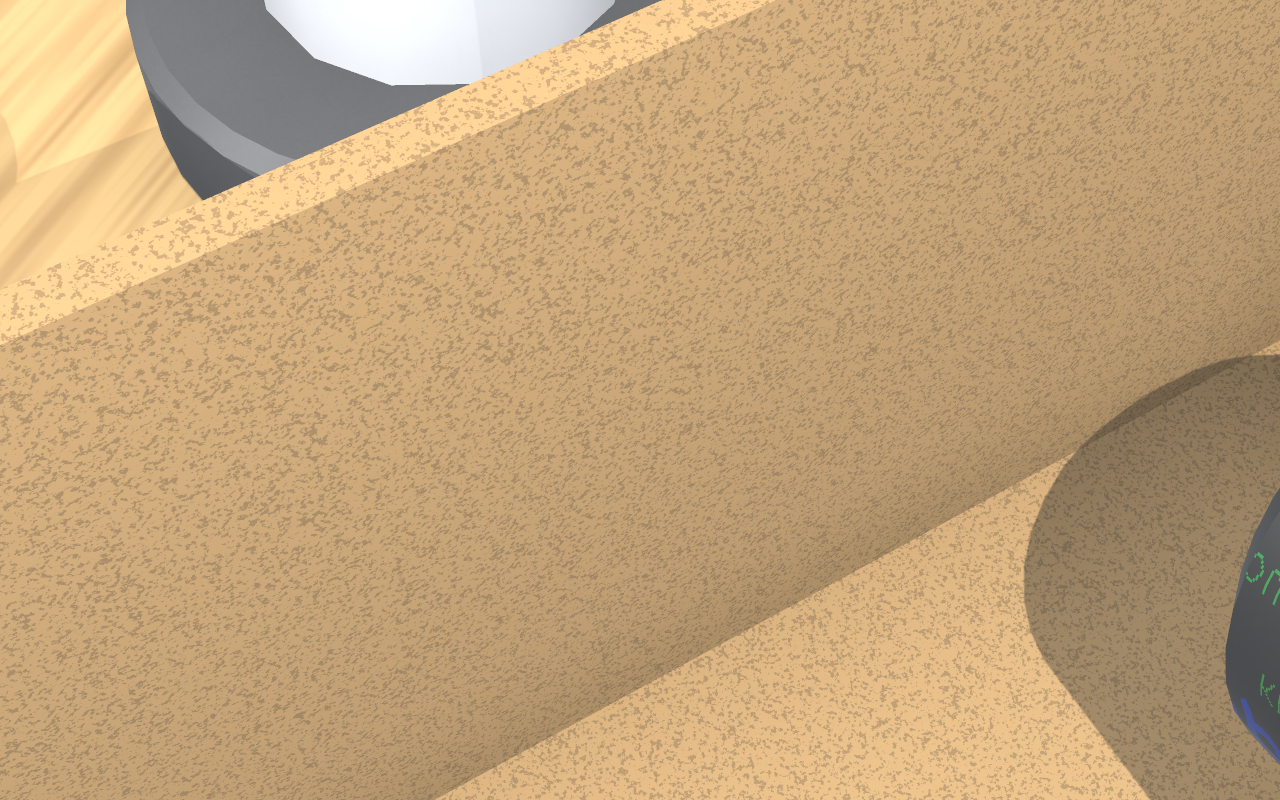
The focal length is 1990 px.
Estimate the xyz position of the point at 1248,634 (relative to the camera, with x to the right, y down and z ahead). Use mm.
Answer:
(77, 30, 252)

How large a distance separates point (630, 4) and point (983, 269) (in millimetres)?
136

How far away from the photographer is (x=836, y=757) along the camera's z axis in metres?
0.362

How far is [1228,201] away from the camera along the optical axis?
0.348 meters

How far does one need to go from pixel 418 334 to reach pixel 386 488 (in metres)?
0.031

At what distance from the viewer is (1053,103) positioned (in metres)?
0.290

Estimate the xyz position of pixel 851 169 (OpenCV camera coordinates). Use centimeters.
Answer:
(2.9, -3.2, 27.4)

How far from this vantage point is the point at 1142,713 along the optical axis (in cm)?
36.6

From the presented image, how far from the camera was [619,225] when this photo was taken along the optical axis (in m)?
0.255

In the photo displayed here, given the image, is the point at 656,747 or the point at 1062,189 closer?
the point at 1062,189

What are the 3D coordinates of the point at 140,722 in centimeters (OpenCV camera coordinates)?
(-7.1, 4.6, 28.4)

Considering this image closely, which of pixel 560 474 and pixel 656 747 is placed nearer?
pixel 560 474

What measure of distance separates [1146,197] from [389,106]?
15.9cm

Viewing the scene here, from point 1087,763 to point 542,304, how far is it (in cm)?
15.9

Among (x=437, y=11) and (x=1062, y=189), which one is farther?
(x=437, y=11)

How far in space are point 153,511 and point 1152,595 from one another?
0.681 feet

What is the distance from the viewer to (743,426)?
31.4cm

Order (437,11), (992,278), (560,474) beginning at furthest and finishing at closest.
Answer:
(437,11) → (992,278) → (560,474)

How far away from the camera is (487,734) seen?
350mm

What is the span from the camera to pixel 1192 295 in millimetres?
370

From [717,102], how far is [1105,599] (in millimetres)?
172

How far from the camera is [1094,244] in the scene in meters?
0.332

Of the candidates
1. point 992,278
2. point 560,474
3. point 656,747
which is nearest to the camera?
point 560,474
